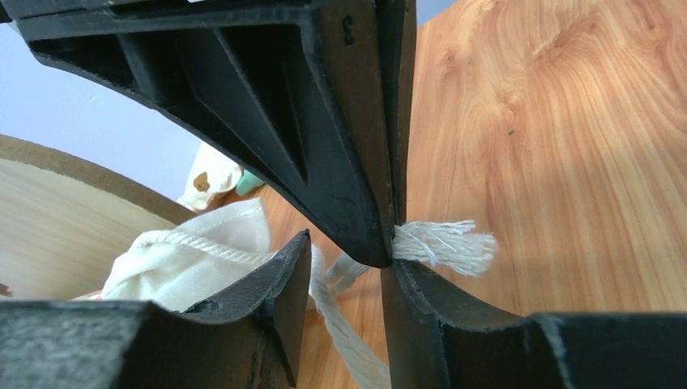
I need to know: is pixel (662, 42) over 5 inches from the camera? (Y/N) -> Y.
What is the Euclidean distance between pixel (662, 42) and pixel (117, 271)? Give it in inches. -> 12.1 inches.
Can you tell how far pixel (437, 183) is from the camera? Give it in inches. -> 9.6 inches.
Between pixel (239, 271) and pixel (288, 53), what's the distance? Give it in inches. -> 5.5 inches.
Any idea how far pixel (437, 183) is from pixel (479, 17)? Give it in inches. -> 7.4 inches.
Camera distance of pixel (239, 271)? Give it in inches. -> 7.4 inches.
Please report the distance between the lens and pixel (288, 53). Give it in inches. -> 3.0 inches.
If you measured from the camera, would pixel (479, 17) or pixel (117, 271) be closer? -> Pixel (117, 271).
